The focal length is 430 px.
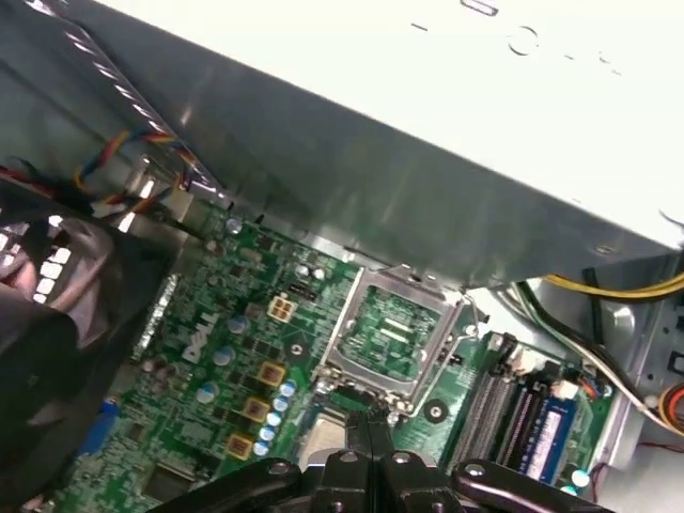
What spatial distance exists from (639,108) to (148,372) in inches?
8.36

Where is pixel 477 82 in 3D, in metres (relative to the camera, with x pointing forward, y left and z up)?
(0.079, -0.026, 0.034)

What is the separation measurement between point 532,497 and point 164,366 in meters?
0.17

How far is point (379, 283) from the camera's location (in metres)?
0.20

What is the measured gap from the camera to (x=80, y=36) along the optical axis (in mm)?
98

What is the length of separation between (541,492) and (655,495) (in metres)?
0.19

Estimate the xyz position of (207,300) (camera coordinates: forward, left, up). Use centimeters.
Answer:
(21.3, 6.7, -1.9)

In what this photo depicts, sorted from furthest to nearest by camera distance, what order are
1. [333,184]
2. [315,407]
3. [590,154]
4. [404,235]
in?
1. [315,407]
2. [404,235]
3. [333,184]
4. [590,154]

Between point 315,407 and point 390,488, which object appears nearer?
point 390,488

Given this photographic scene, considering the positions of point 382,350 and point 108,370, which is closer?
point 108,370

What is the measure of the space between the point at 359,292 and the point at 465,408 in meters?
0.08

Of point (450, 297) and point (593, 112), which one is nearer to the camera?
point (593, 112)

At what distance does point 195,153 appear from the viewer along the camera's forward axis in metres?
0.17

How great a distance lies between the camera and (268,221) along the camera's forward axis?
0.741 ft

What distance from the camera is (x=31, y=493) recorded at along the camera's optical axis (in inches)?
5.36

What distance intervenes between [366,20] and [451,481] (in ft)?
0.34

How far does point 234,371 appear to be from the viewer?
0.21m

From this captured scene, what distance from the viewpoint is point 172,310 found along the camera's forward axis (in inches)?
8.35

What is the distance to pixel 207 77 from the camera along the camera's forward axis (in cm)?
9.3

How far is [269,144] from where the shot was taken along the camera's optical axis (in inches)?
4.70

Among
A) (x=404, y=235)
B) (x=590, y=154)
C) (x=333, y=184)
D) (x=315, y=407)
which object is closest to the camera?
(x=590, y=154)

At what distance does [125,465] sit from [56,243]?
0.12 meters

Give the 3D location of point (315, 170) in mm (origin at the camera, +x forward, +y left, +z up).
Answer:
(123, 7, 27)
